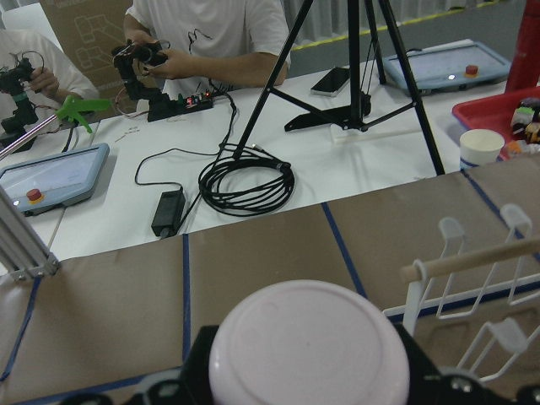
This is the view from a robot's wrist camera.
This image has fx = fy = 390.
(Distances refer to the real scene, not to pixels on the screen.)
Q1. Any idea how far the point at [191, 369] is from the point at [520, 115]? Roughly is fine.
A1. 939mm

Q2. Measure the straight-line distance from the point at [187, 320] to the point at [4, 39]. Roughly is fine.
A2. 1403mm

Q3. Checking: how far is the rack from my camera right now? Roughly is fine.
A3. 374mm

